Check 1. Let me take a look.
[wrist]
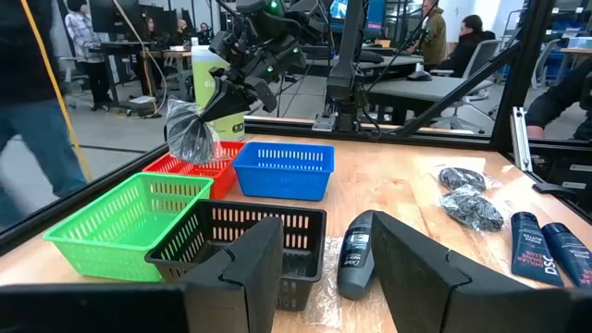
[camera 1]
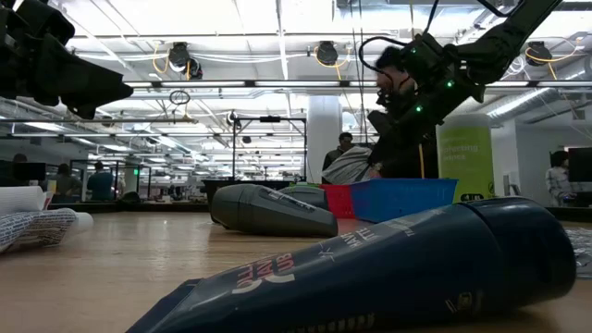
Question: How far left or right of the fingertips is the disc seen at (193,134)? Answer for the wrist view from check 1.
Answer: 17.1 centimeters left

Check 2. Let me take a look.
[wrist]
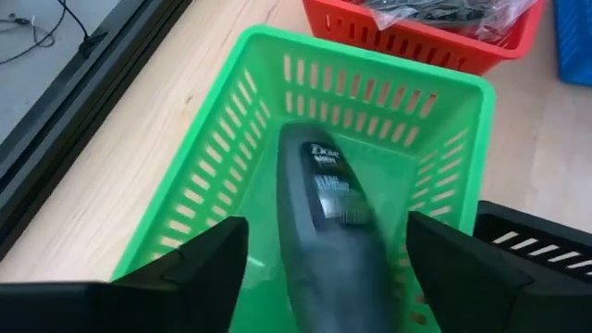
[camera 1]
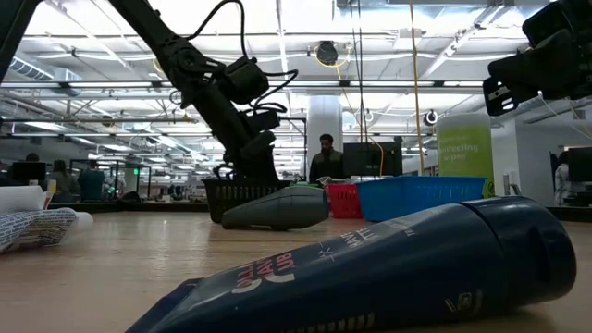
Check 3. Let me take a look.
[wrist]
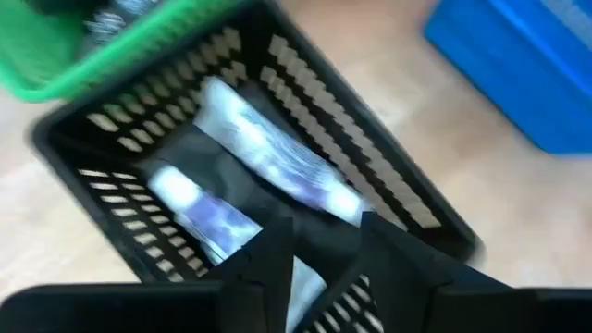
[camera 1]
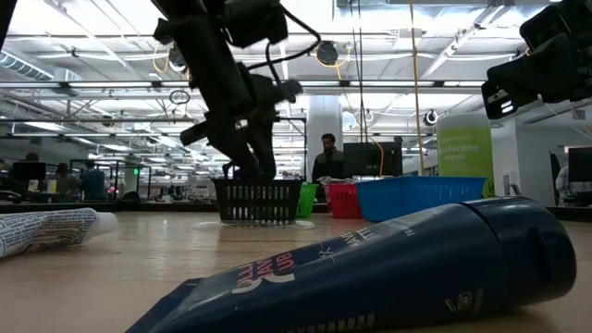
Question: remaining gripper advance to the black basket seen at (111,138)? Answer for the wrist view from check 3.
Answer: 3.8 centimeters

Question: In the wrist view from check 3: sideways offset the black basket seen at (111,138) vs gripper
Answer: 9.7 centimeters left

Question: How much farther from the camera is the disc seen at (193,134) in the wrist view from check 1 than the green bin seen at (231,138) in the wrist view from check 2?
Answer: 30.4 centimeters

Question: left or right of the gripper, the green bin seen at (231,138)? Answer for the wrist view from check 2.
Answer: Left

